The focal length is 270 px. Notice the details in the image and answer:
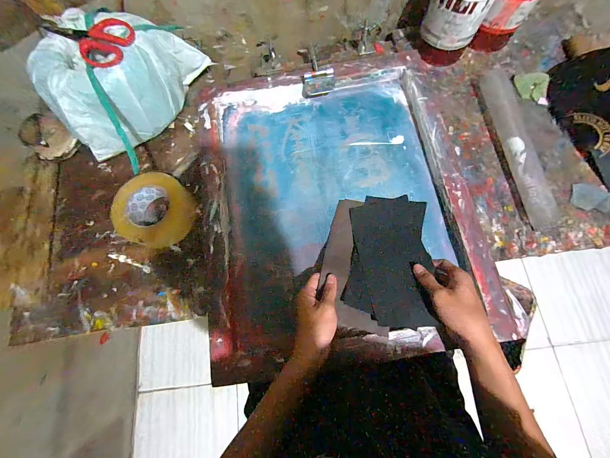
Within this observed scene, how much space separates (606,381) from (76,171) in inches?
72.86

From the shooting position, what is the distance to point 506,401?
0.319 metres

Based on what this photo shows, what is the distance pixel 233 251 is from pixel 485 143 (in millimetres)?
533

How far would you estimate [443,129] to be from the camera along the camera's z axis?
1.685 feet

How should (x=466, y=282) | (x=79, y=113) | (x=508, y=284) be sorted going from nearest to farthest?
1. (x=466, y=282)
2. (x=79, y=113)
3. (x=508, y=284)

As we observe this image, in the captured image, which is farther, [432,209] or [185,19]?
[185,19]

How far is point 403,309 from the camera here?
0.411 meters

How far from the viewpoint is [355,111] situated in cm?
55.6

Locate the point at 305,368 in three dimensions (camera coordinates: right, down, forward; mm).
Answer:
(0, 207, 395)

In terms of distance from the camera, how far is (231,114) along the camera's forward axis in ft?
1.900

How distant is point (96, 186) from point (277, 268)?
16.54 inches

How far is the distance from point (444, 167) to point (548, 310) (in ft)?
3.343

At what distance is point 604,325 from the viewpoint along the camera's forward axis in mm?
1039

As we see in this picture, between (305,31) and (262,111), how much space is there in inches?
8.68

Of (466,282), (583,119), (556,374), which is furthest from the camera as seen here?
(556,374)

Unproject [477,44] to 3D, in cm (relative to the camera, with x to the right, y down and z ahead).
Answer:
(40.5, -43.4, 62.3)

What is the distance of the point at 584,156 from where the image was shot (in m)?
0.515

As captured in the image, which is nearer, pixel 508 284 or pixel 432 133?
pixel 432 133

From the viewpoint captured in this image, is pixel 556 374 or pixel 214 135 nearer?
pixel 214 135

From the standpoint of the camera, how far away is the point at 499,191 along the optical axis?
0.498 m

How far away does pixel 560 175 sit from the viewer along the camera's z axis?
1.647 ft

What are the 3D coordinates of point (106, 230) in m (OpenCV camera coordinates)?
(-0.385, 0.002, 0.516)

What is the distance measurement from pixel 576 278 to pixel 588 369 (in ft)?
1.166
